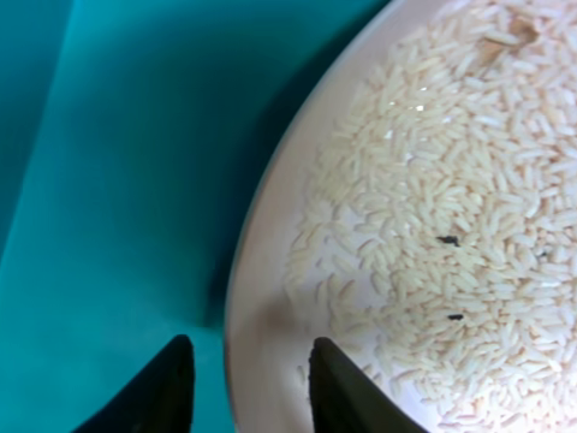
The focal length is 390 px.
**Depth estimate for the spot at pixel [534, 122], please. Give it in m. Roughly is fine. Reply in plain English.**
Maybe 0.09 m.

**What is the true 3D distance from the spot at pixel [303, 90] to the spot at pixel [237, 63]? Give it in m. Roughly is fine. Reply in plain English.**
The distance is about 0.02 m.

**Give the depth of the spot at pixel [101, 384] relative to the camera. Give it in m. Roughly is fine. Reply in plain English.**
I'd say 0.11 m.

**Find the distance between the spot at pixel [237, 63] and the camera. Give it in m. Roughly is fine. Reply in plain English.**
Approximately 0.09 m.

**From where this photo was taken, how far away is the spot at pixel [48, 294]? Give it in m. Roughly is fine. Reply in plain English.**
The spot at pixel [48, 294] sits about 0.11 m away.

**If I'm looking through this camera, how far away is the spot at pixel [180, 235]? Give it in m. Roughly is fine. Reply in plain English.**
0.10 m or so.

